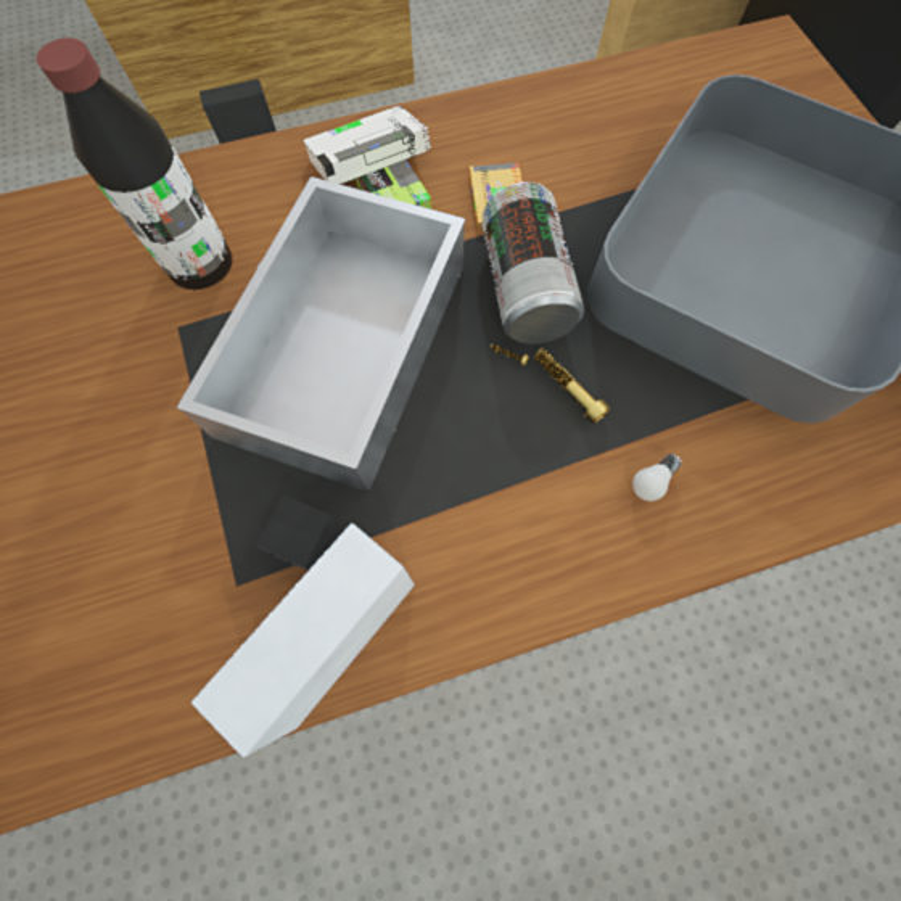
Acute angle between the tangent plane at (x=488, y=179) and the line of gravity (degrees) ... 90 degrees
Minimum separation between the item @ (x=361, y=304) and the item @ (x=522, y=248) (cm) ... 2 cm
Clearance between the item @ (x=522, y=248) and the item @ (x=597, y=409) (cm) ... 1 cm
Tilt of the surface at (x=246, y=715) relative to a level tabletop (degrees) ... 0 degrees
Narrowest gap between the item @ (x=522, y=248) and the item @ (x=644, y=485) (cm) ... 13 cm
